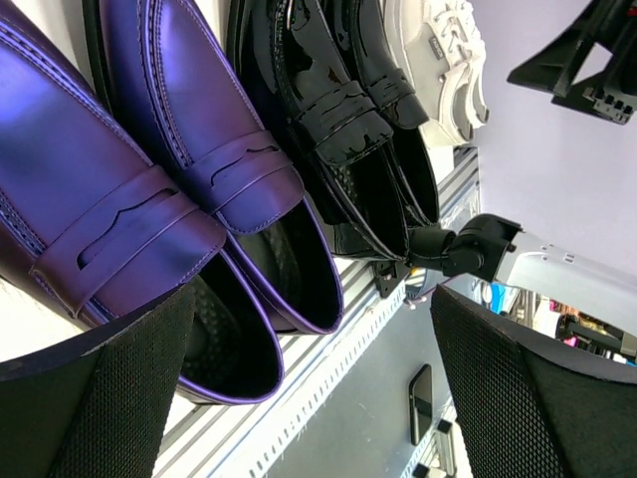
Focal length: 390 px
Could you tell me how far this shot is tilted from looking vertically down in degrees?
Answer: Around 50 degrees
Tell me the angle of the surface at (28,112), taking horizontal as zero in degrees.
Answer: Around 9 degrees
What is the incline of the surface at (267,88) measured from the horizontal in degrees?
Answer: Around 69 degrees
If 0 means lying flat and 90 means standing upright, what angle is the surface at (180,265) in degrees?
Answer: Around 38 degrees
